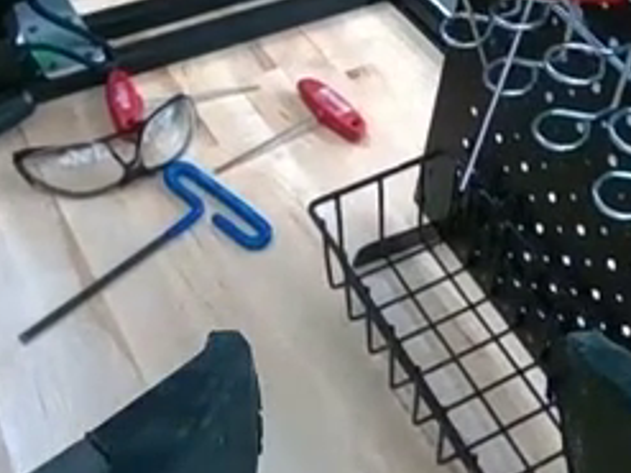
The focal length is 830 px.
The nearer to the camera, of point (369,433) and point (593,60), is point (593,60).
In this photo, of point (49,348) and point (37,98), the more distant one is point (37,98).
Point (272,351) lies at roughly 53.7 cm from the camera.
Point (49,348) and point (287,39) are 36.8 cm apart.
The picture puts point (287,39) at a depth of 75.6 cm.
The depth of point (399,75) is 72.5 cm.
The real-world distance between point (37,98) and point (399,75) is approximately 30.7 cm.
